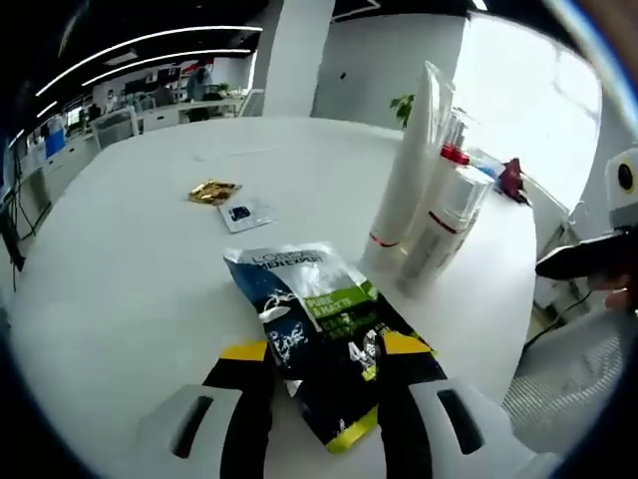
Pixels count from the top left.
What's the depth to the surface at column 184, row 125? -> About 26.4 inches.
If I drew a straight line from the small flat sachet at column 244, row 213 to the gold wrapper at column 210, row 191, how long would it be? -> About 3.3 inches.
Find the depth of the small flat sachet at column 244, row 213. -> About 9.4 inches.
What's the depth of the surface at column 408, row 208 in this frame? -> About 6.1 inches.
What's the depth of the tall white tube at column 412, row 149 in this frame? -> About 5.1 inches.
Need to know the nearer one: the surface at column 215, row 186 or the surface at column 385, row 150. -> The surface at column 215, row 186.
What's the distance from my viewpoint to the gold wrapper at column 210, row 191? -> About 10.6 inches.
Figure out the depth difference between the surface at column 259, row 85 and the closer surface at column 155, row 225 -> About 76.1 inches.
